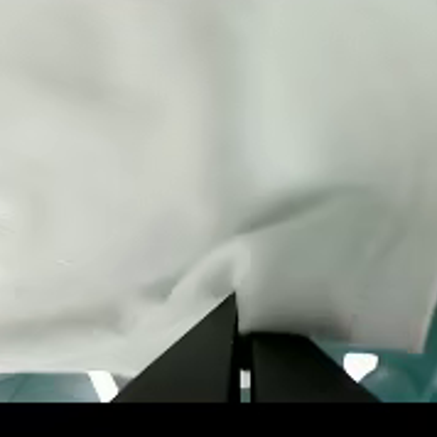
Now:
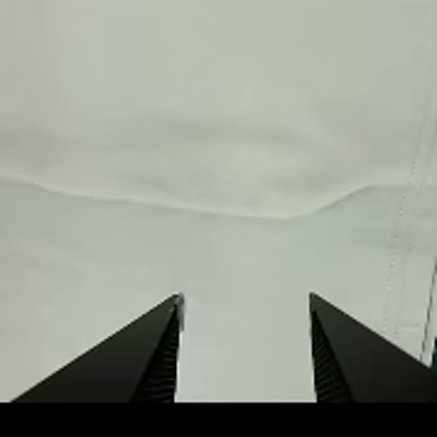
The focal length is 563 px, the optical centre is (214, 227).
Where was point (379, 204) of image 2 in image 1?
out of view
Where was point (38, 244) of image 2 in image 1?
out of view
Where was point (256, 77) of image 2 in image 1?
out of view
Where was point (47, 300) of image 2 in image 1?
out of view
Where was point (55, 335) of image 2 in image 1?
out of view
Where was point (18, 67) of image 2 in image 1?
out of view
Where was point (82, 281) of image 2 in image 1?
out of view
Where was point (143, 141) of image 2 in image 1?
out of view
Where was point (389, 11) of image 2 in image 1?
out of view
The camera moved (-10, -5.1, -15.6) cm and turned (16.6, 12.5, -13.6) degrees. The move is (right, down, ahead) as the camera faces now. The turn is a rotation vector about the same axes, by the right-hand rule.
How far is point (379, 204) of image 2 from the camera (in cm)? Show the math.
Match in image 1: out of view, so can't triangulate
Depth: about 30.6 cm
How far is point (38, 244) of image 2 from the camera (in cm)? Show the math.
Match in image 1: out of view, so can't triangulate
Depth: about 37.6 cm
